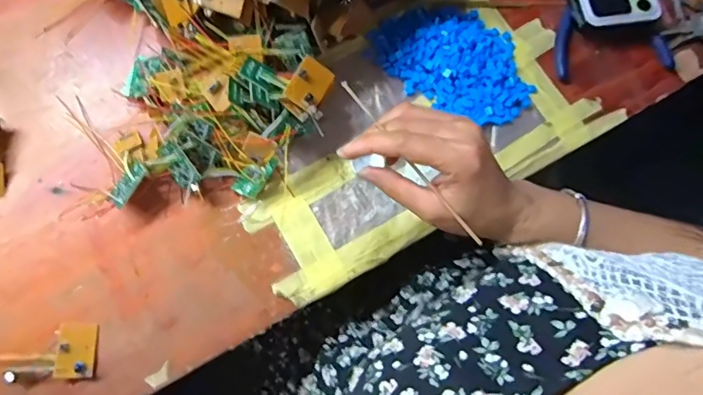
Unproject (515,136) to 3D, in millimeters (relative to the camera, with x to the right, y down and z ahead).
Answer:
(159, -62, 510)

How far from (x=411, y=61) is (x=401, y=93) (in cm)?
3.3

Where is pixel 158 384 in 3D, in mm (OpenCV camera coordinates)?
(-166, 160, 412)

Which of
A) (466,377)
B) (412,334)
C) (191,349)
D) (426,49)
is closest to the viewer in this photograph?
(466,377)

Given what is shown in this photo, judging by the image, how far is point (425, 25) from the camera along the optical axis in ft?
1.623

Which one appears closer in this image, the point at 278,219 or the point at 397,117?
the point at 397,117

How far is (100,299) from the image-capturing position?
0.418 meters

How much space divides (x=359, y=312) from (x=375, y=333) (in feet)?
0.250

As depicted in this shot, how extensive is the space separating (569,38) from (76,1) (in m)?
0.511

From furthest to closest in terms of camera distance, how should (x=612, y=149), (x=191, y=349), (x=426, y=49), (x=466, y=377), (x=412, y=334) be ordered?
(x=612, y=149), (x=426, y=49), (x=191, y=349), (x=412, y=334), (x=466, y=377)

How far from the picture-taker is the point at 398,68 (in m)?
0.497

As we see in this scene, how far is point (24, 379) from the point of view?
39.2cm

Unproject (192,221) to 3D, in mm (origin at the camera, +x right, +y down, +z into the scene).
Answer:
(-148, 22, 442)

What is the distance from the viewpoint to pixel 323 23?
0.448 m

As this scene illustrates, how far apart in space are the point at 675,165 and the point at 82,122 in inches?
40.79

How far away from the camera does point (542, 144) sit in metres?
0.514

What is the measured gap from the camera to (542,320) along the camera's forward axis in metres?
0.296

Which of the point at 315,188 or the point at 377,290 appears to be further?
the point at 377,290

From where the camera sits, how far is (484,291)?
1.089 feet

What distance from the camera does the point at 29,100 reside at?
441 millimetres

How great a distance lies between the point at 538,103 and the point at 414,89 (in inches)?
4.99

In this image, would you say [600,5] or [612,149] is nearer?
[600,5]

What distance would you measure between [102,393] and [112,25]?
35.1 centimetres
